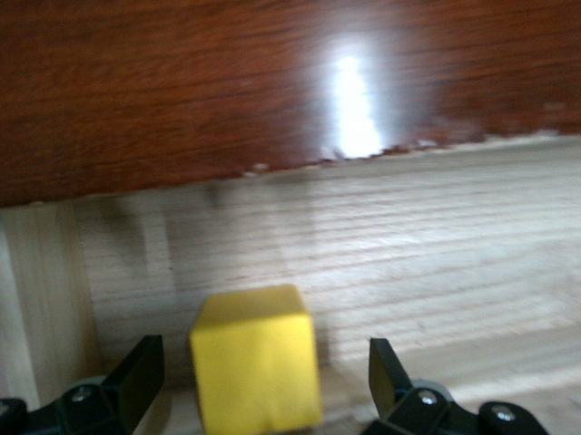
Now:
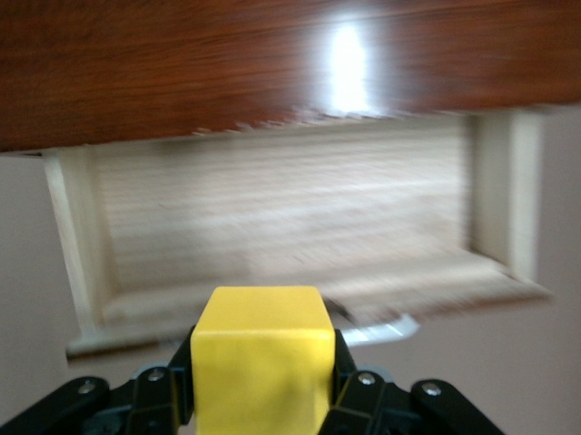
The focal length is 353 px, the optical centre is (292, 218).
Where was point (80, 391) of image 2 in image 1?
on the gripper
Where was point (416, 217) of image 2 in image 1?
[535, 274]
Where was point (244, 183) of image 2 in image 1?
[293, 233]
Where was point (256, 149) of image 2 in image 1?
[310, 182]
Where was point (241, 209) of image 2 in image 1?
[288, 271]
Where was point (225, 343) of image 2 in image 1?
moved
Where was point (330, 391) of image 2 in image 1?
moved
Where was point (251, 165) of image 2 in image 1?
[304, 206]
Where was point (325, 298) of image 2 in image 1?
hidden
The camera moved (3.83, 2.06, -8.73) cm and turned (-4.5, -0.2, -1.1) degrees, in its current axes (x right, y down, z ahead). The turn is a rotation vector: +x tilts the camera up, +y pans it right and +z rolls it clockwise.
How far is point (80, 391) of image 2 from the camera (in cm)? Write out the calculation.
Same point in image 1: it moves with the camera, so can't triangulate
Estimated depth ≈ 10.5 cm
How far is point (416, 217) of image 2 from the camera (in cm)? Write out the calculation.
Same point in image 1: (535, 274)
Lens distortion: small
Corrected for the turn = (535, 274) rotated by (4.5, 0.2, 1.1) degrees = (534, 251)
Shift in x = 534 - 416 = 118 px
Pixels from centre = 534 - 292 = 242 px
Depth = (focal length * move right - pixels from centre * move ahead) / shift = (353 * 3.83 - 242 * (-8.73)) / 118 = (1351.99 - (-2112.66)) / 118 = 3464.65 / 118 = 29.4 cm
